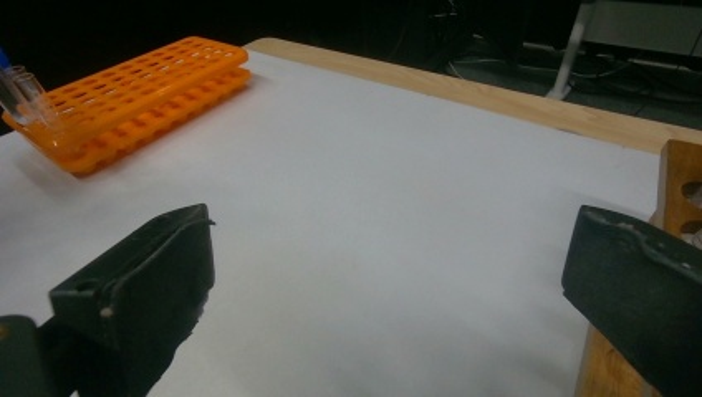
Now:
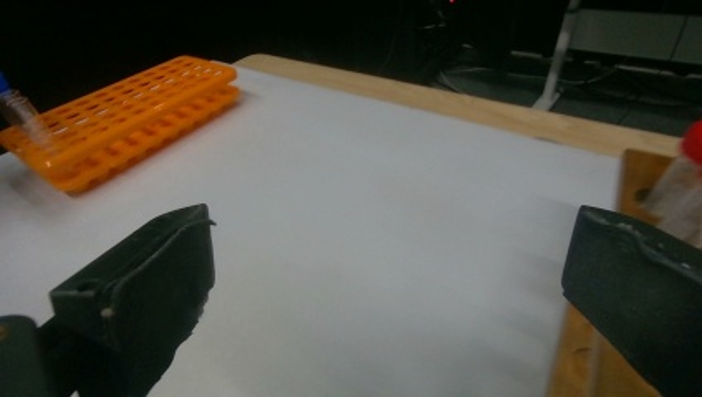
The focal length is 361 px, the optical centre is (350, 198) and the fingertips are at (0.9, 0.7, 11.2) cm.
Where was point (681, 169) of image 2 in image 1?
out of view
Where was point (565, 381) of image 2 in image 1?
[599, 382]
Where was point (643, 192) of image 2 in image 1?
[693, 186]
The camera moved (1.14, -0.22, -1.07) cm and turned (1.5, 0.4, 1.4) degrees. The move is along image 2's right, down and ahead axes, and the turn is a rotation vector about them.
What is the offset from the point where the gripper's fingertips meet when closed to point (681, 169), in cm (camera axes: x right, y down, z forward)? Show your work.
Match in image 1: out of view, so can't triangulate
Depth by eye ≈ 14.9 cm
Right of the camera = (x - centre x) × depth / focal length = (681 - 350) × 14.9 / 361 = 13.7 cm
Down from the camera = (y - centre y) × depth / focal length = (169 - 198) × 14.9 / 361 = -1.2 cm
From the fingertips = (right, down, depth) - fingertips = (13.7, -1.2, 14.9) - (0.9, 0.7, 11.2) = (12.8, -1.9, 3.7) cm
Would the fingertips close on that exact spot? no
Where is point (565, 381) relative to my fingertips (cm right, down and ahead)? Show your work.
Match in image 1: (599, 382)
Lens distortion: small
With the camera's turn undone = (599, 382) rotated by (-1.5, -0.4, -1.4) degrees = (603, 387)
Parallax in x = 603 - 565 = 38 px
Pixels from centre = 603 - 350 = 253 px
Depth = (focal length × move right - pixels from centre × move ahead) / parallax = (361 × 1.14 - 253 × (-1.07)) / 38 = (411.54 - (-270.71)) / 38 = 682.25 / 38 = 18.0 cm
Right of the camera = (x - centre x) × depth / focal length = (565 - 350) × 18.0 / 361 = 10.7 cm
Down from the camera = (y - centre y) × depth / focal length = (381 - 198) × 18.0 / 361 = 9.1 cm
From the fingertips = (right, down, depth) - fingertips = (10.7, 9.1, 18.0) - (0.9, 0.7, 11.2) = (9.8, 8.4, 6.8) cm
Would the fingertips close on that exact spot? no
